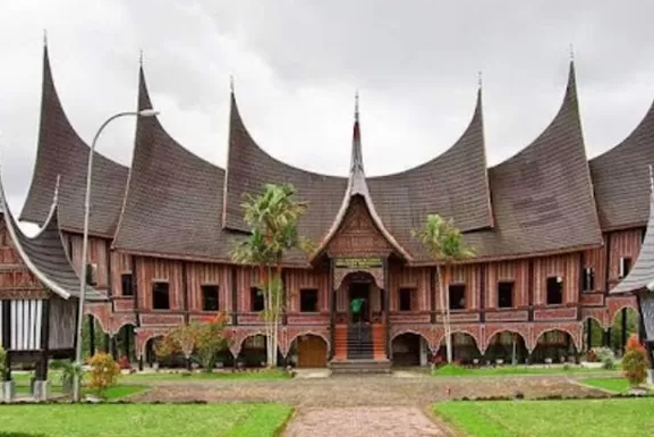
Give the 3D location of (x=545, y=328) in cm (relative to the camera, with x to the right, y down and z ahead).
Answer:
(934, 470, 3605)

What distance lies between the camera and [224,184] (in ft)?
132

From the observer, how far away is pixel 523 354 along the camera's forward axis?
38.0 m

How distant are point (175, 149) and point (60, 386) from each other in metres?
15.6

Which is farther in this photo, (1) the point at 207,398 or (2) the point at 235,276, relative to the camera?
(2) the point at 235,276

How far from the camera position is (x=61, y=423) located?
53.0 ft

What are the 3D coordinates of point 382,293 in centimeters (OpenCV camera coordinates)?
(243, 328, 3723)

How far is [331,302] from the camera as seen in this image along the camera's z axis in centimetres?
3611

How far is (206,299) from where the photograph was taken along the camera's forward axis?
3841 cm

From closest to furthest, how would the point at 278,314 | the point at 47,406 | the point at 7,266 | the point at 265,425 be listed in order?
the point at 265,425, the point at 47,406, the point at 7,266, the point at 278,314

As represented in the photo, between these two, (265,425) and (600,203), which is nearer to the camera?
(265,425)

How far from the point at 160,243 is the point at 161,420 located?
20.9 m

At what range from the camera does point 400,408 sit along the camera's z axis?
19.0m

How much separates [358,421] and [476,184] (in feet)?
82.8

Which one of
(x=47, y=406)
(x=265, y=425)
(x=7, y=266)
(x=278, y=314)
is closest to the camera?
(x=265, y=425)

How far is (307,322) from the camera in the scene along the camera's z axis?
3778 cm

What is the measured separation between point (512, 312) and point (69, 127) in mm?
21662

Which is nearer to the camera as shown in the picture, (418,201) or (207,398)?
(207,398)

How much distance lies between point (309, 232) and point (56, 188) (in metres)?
11.9

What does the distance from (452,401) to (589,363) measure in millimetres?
18372

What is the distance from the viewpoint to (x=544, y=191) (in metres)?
38.4

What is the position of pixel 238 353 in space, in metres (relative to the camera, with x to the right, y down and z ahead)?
(-3.85, 5.88, 37.19)

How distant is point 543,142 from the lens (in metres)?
39.5
